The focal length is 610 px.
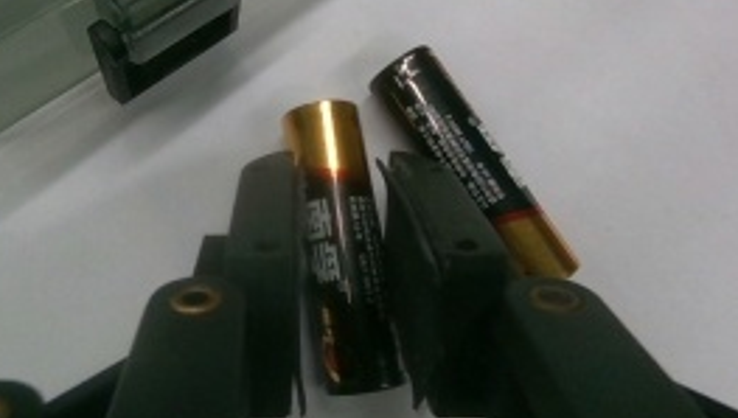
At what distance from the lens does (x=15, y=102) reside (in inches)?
3.65

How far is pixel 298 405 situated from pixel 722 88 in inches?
4.79

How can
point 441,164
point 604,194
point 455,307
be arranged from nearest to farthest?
point 455,307
point 441,164
point 604,194

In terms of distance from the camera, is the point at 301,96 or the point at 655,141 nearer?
the point at 301,96

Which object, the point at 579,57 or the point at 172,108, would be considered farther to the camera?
the point at 579,57

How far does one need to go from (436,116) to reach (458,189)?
29mm

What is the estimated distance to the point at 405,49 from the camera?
12.9 cm

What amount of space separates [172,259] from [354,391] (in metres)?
0.04

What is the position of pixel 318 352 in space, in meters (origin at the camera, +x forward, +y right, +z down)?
(0.092, -0.008, 0.021)

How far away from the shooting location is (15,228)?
0.10m

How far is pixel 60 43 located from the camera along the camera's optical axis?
85 mm

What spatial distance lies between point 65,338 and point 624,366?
3.31 inches

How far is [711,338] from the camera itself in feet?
0.45

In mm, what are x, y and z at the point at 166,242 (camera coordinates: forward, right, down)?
(107, -37, 6)

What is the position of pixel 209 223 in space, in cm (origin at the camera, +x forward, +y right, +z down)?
(11.0, -3.0, 0.3)

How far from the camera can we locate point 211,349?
6.1 centimetres

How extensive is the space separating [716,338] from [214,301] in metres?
0.11

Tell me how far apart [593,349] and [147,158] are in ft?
0.26

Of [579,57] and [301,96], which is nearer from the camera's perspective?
[301,96]

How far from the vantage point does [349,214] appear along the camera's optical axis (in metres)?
0.09

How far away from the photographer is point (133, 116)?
0.359 ft

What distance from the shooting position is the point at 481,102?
13.2cm

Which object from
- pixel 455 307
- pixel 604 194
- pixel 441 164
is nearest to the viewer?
pixel 455 307
